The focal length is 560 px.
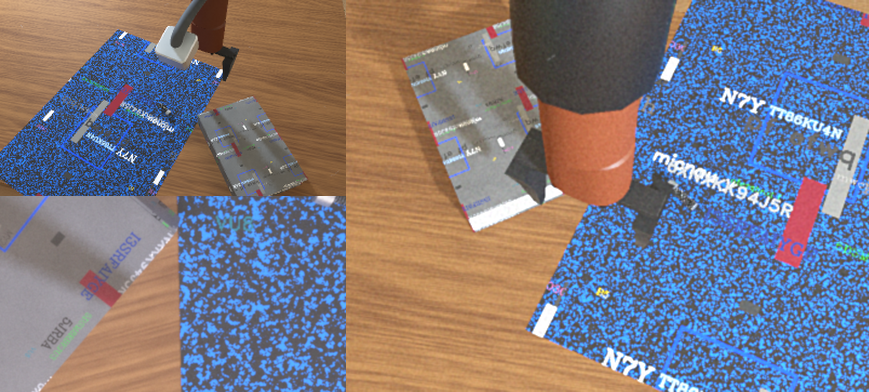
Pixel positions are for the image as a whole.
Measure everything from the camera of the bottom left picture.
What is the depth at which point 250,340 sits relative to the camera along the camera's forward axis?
0.243m

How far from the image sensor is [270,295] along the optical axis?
236 mm

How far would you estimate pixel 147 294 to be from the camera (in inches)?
9.46

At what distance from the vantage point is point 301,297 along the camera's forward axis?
9.26 inches

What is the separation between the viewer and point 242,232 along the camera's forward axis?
0.749 ft

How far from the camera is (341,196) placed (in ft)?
0.694

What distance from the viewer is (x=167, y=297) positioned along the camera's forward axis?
0.788 ft

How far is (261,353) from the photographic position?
24.5cm

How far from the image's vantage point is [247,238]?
9.01 inches
